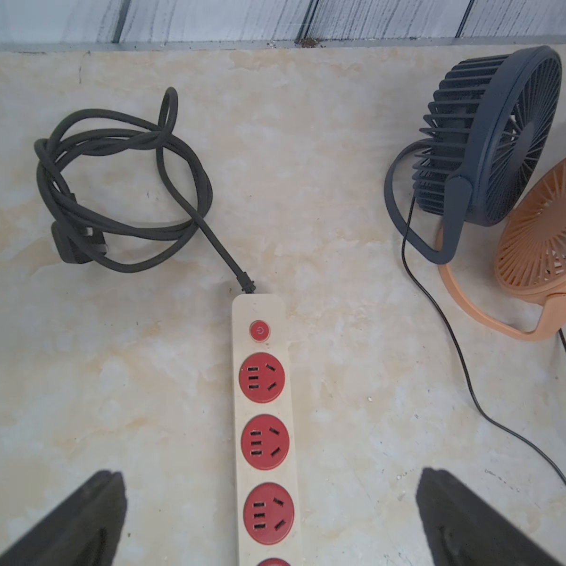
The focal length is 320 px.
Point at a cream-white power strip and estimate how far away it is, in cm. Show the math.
Pixel: (264, 426)
Edge pixels: (234, 431), (294, 429)
Size in pixels = sqrt((294 - 234)^2 + (431 - 429)^2) = 60 px
Actual size: about 4.5 cm
Depth = focal length * actual size / size in pixels = 320 * 4.5 / 60 = 24.0 cm
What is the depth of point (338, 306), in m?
0.302
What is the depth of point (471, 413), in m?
0.292
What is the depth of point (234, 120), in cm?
34.3
